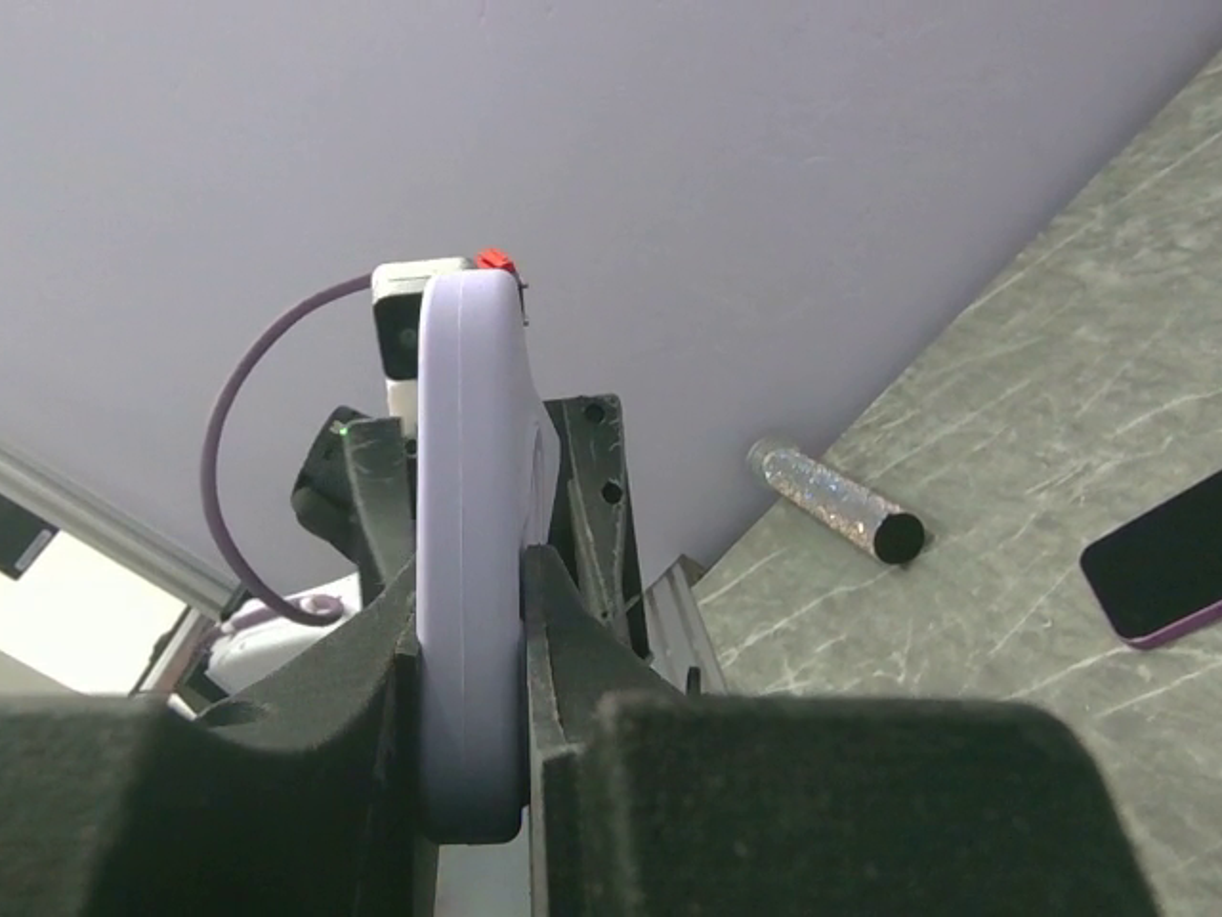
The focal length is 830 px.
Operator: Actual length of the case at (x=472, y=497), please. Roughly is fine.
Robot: 71 millimeters.
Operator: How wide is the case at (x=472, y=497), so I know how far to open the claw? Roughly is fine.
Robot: 13 millimeters.
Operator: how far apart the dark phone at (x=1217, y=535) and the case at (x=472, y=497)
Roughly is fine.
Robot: 447 millimeters.
